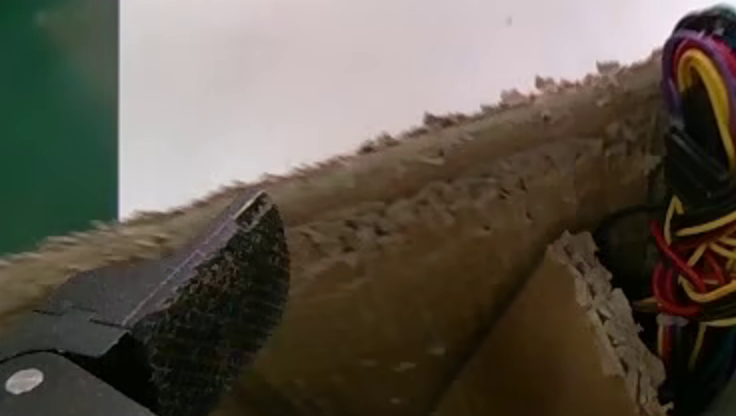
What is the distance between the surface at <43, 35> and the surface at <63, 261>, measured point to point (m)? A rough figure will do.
1.59 meters
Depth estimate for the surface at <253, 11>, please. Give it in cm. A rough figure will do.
67 centimeters
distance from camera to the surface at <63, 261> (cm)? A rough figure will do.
23 centimeters
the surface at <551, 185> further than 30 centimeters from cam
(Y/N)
N
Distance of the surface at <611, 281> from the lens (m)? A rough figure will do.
0.25 meters
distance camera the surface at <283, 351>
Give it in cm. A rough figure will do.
28 centimeters
